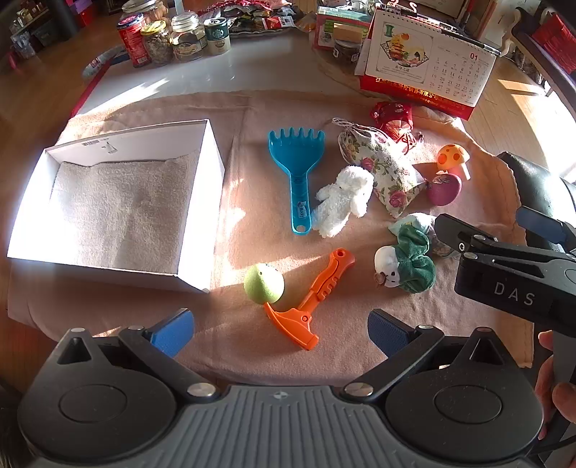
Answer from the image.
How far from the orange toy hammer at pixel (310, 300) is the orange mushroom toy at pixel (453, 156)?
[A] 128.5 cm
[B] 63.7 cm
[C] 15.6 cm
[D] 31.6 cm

[D] 31.6 cm

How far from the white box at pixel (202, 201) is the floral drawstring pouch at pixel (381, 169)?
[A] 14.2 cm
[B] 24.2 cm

[B] 24.2 cm

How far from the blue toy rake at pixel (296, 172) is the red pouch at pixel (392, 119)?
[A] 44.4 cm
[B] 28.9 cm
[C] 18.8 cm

[C] 18.8 cm

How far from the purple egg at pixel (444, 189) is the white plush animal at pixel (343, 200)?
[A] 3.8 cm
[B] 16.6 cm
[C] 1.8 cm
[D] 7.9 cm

[B] 16.6 cm

